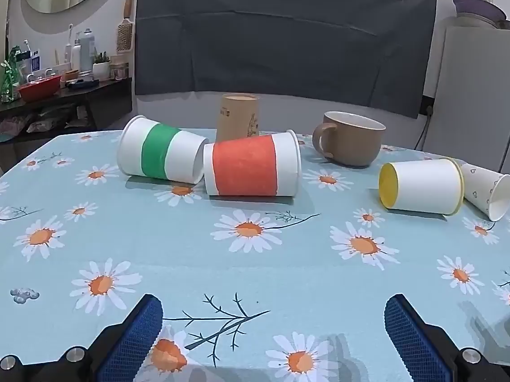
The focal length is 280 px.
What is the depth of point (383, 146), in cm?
55.6
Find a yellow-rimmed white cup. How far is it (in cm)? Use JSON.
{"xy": [421, 187], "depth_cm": 27.6}
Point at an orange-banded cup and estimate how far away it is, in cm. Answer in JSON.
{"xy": [253, 171], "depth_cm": 25.6}
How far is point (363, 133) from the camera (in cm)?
36.3
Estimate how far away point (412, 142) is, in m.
1.105
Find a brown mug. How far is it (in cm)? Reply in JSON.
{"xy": [347, 137], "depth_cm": 37.1}
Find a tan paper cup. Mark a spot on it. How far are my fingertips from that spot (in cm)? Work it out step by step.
Where the fingertips would meet: pixel (271, 291), depth ≈ 13.1 cm
Tan paper cup: pixel (237, 118), depth ≈ 34.1 cm
Forward = object depth - fingertip depth = 34.1 - 13.1 = 21.0 cm
Right of the fingertips ≈ -4.5 cm
Down from the fingertips ≈ -16.6 cm
Straight-line distance = √(forward² + right² + down²) = √(21.0² + (-4.5)² + (-16.6)²) = 27.1 cm
